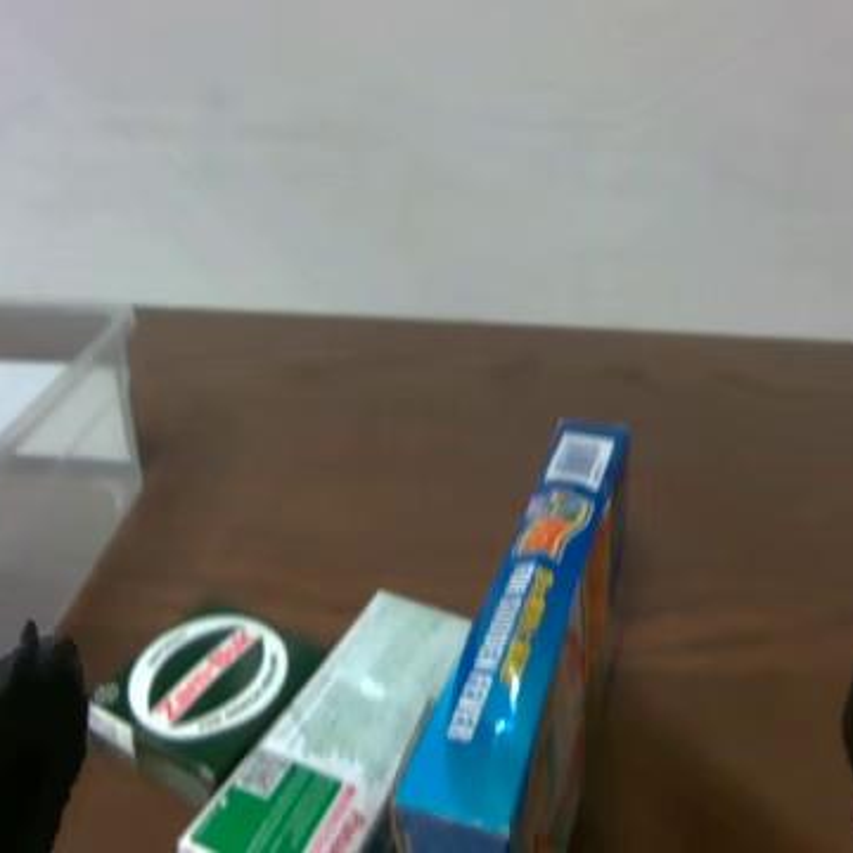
Would the green box near (183, 712) need to move right or left in this photo to end up aligned with the gripper?
[1] right
[2] left
[1] right
Horizontal direction for moving the blue box near (489, 785) to the long box near (306, 794)? (left/right)
[1] right
[2] left
[2] left
Looking at the blue box near (489, 785), would the long box near (306, 794) have to come closer to the camera or go farther from it to end up there?
[1] closer
[2] farther
[1] closer
When the blue box near (489, 785) is the comparison point, does the green box near (183, 712) sit farther from the camera or closer to it?
[1] closer
[2] farther
[2] farther
